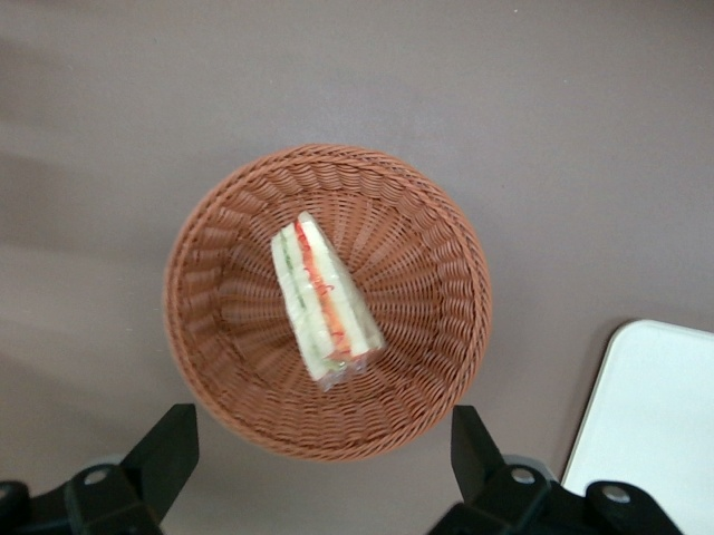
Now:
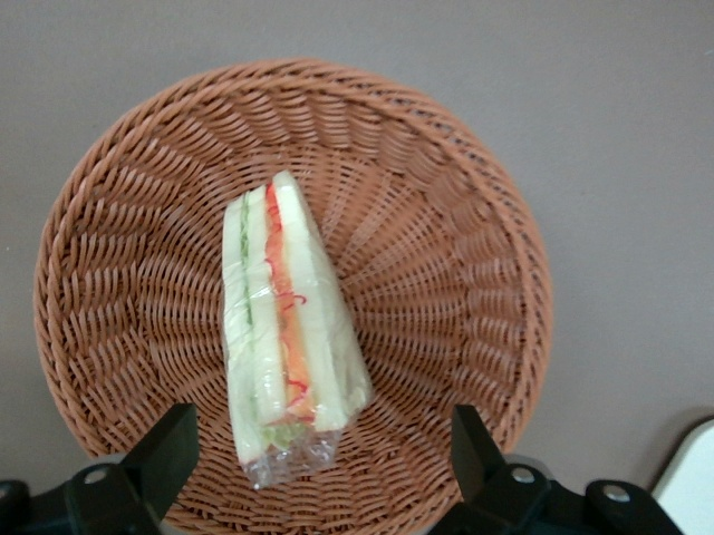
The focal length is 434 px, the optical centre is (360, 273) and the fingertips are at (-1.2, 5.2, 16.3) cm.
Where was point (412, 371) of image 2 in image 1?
[410, 326]
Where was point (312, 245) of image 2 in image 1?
[330, 255]
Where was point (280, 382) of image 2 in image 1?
[328, 334]
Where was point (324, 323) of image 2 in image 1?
[346, 298]
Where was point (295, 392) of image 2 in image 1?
[337, 338]
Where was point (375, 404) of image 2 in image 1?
[390, 352]
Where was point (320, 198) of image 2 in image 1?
[329, 224]
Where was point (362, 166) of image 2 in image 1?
[352, 198]
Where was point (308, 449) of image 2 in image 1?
[350, 368]
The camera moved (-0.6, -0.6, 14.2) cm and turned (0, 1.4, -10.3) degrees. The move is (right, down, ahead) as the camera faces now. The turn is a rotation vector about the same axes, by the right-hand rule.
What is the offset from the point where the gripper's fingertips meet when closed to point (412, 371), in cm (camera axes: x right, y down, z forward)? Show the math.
Same point in image 1: (410, 326)
Lens distortion: small
Without the rotation = (410, 326) rotated by (0, -1.4, 10.3) degrees = (389, 333)
Shift in y = 333 - 371 = -38 px
Pixels from centre = 333 - 273 = 60 px
Depth = (focal length · move down - pixels from centre · move ahead) / shift = (434 · (-0.6) - 60 · 14.2) / (-38) = (-260.4 - 852) / (-38) = -1112.4 / (-38) = 29.3 cm
Right of the camera = (x - centre x) · depth / focal length = (412 - 360) · 29.3 / 434 = 3.5 cm
Down from the camera = (y - centre y) · depth / focal length = (371 - 273) · 29.3 / 434 = 6.6 cm
From the fingertips = (right, down, depth) - fingertips = (3.5, 6.6, 29.3) - (-1.2, 5.2, 16.3) = (4.7, 1.4, 13.0) cm
Between the fingers? no
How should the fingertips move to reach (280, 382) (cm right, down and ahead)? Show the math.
Same point in image 1: (328, 334)
Lens distortion: small
Without the rotation = (328, 334) rotated by (0, -1.4, 10.3) degrees = (307, 326)
Shift in y = 326 - 382 = -56 px
Pixels from centre = 326 - 273 = 53 px
Depth = (focal length · move down - pixels from centre · move ahead) / shift = (434 · (-0.6) - 53 · 14.2) / (-56) = (-260.4 - 752.6) / (-56) = -1013 / (-56) = 18.1 cm
Right of the camera = (x - centre x) · depth / focal length = (280 - 360) · 18.1 / 434 = -3.3 cm
Down from the camera = (y - centre y) · depth / focal length = (382 - 273) · 18.1 / 434 = 4.5 cm
From the fingertips = (right, down, depth) - fingertips = (-3.3, 4.5, 18.1) - (-1.2, 5.2, 16.3) = (-2.1, -0.7, 1.8) cm
Between the fingers? no
